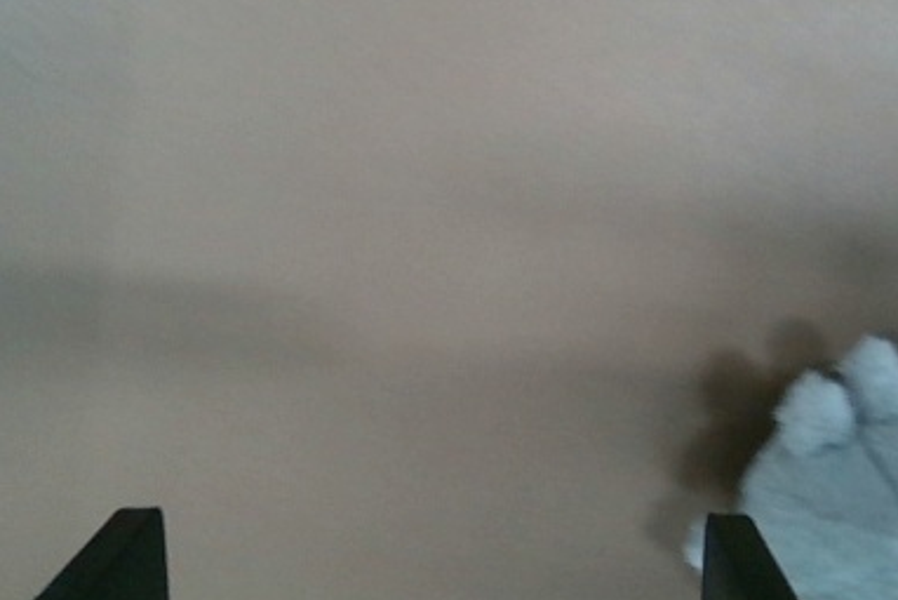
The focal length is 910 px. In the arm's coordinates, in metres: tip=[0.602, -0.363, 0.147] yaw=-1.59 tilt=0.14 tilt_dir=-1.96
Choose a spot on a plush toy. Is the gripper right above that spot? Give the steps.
Plush toy: at (885, 514)
Going straight down, the gripper lands at: (403, 342)
Error right in the picture ≈ 0.149 m
Error up in the picture ≈ -0.050 m
Picture right, in the arm's axes = (cos(yaw), sin(yaw)) = (cos(-1.59), sin(-1.59)) = (-0.019, -1.000)
Picture up, in the arm's axes = (-sin(yaw), cos(yaw)) = (1.000, -0.019)
Move = error right × picture right + error up × picture up = 0.149 × (-0.019, -1.000) + (-0.050) × (1.000, -0.019) = (-0.053, -0.148) m
Goal = tip + move = (0.602, -0.363) + (-0.053, -0.148) = (0.549, -0.511) m
Distance to move = √((-0.053)² + (-0.148)²) = 0.157 m
Lined up (within 0.02 m)? 0.157 ≥ 0.02, so no
